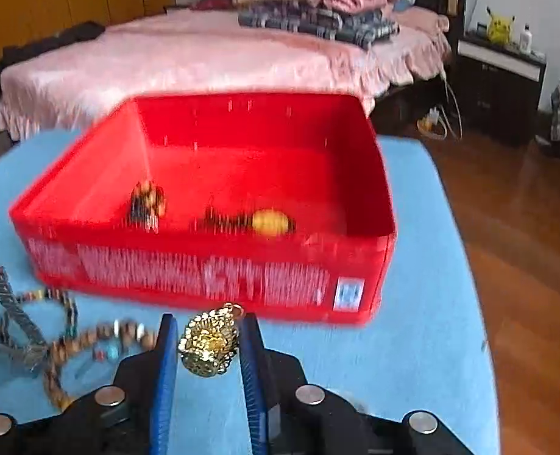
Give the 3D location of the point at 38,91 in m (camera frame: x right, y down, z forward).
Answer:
(-0.735, -0.439, 0.938)

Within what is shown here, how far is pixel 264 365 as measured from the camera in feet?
0.29

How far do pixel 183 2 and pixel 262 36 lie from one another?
2.63 m

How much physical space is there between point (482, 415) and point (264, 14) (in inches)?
59.43

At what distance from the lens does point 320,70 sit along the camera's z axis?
104.4 cm

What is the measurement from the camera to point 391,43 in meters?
1.34

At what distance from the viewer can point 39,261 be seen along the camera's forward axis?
220 millimetres

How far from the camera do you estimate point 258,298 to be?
215 millimetres

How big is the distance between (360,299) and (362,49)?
1.21 meters

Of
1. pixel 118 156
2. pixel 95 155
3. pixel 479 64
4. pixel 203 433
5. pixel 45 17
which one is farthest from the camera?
pixel 45 17

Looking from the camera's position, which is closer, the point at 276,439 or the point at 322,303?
the point at 276,439

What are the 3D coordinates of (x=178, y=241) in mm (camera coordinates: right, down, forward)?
(-53, 7, 193)

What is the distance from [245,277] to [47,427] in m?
0.15

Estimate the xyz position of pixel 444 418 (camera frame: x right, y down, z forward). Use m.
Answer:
(0.095, 0.102, 0.173)

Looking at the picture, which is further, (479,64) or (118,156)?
(479,64)

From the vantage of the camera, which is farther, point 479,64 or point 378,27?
point 479,64

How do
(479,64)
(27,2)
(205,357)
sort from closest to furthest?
(205,357)
(479,64)
(27,2)

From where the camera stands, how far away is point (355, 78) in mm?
1184

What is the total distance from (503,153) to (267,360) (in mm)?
1886

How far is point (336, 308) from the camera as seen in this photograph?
8.41 inches

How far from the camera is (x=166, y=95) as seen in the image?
0.37 m

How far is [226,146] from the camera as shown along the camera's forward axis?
15.86 inches

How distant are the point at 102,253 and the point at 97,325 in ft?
0.16
